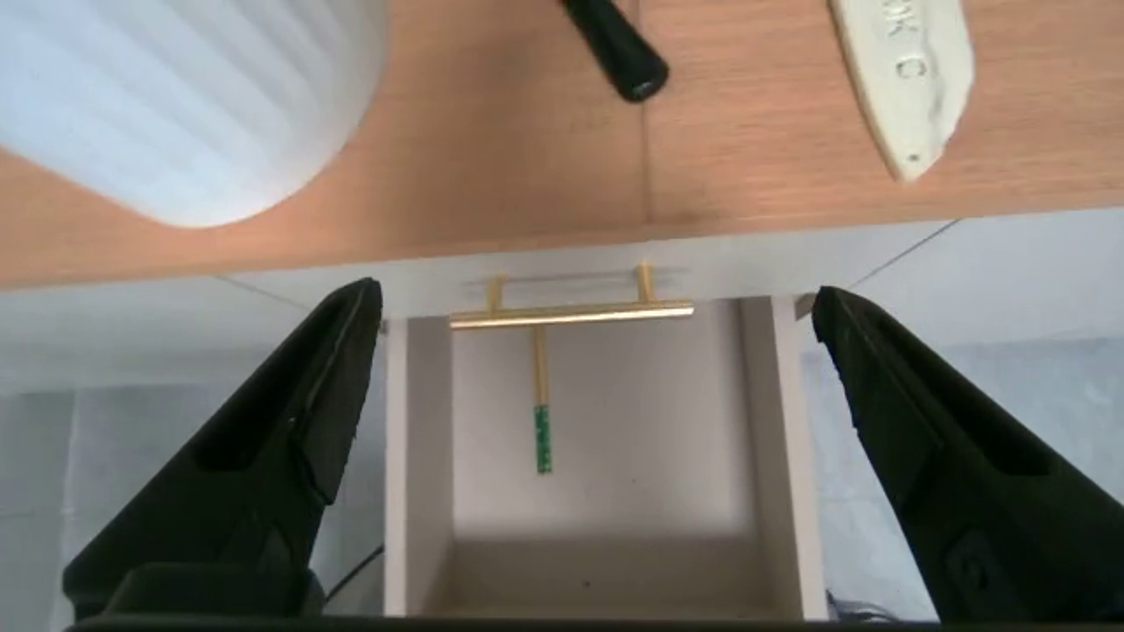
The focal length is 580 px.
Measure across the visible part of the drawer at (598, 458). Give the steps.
Physical span ≈ 33.7 cm
Edges: (387, 458), (810, 458)
Span in pixels = 810 - 387 = 423 px
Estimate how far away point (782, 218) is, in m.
0.23
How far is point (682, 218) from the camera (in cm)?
23.0
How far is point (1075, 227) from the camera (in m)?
0.24
